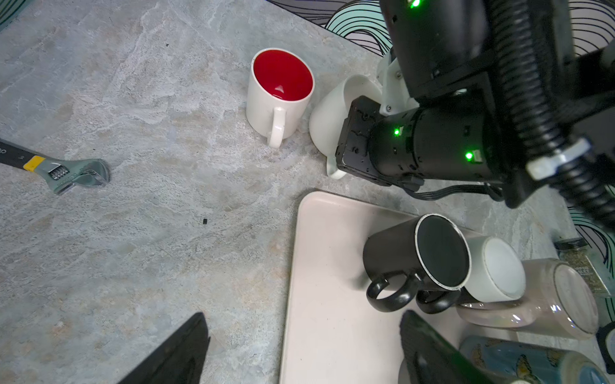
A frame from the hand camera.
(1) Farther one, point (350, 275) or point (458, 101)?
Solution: Point (350, 275)
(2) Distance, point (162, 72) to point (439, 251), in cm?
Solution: 42.4 centimetres
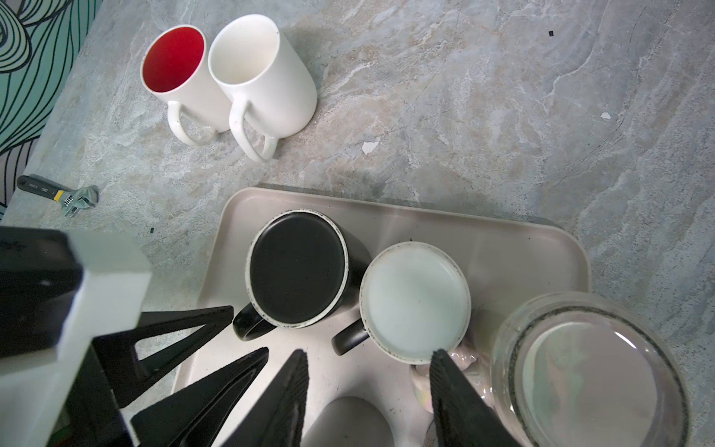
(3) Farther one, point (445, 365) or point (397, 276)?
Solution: Point (397, 276)
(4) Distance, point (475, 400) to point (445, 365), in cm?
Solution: 1.4 centimetres
